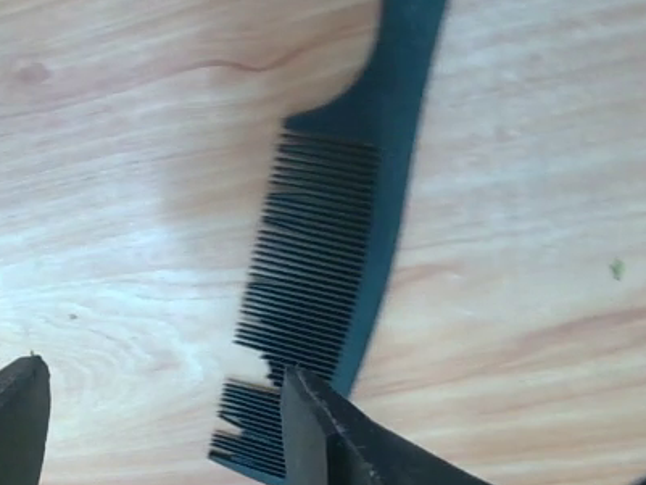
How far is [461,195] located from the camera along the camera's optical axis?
182 millimetres

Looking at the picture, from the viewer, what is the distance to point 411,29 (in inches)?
6.56

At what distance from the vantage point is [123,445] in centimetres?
21.5

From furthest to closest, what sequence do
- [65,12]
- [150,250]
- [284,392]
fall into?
1. [150,250]
2. [65,12]
3. [284,392]

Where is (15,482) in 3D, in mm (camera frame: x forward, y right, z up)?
(112, -54, -42)

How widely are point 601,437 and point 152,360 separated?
129mm

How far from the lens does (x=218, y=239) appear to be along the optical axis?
0.617ft

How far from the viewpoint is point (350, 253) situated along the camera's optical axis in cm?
18.6

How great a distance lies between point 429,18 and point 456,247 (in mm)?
57

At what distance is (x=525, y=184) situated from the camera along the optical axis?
0.592 ft

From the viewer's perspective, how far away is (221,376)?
0.669 ft

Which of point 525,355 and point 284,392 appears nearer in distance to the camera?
point 284,392

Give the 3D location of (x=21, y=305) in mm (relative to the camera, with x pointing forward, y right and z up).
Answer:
(198, -92, -19)

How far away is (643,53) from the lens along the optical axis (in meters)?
0.17

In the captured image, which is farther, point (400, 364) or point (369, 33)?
point (400, 364)

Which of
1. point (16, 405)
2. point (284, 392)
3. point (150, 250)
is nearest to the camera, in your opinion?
point (16, 405)

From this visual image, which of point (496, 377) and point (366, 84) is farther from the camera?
point (496, 377)

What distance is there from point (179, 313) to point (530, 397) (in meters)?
0.10

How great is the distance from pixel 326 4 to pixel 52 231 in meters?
0.10

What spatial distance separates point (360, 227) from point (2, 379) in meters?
0.10

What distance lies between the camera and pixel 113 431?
213mm

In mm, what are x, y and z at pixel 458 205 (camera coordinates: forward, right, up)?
(183, 32, 9)
